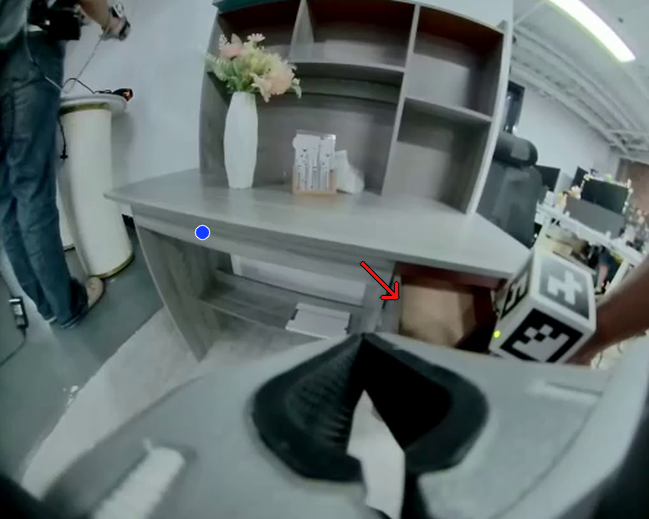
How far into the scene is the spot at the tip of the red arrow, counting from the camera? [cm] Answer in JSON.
{"result_cm": 27.5}
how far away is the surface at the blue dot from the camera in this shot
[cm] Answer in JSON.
{"result_cm": 32.4}
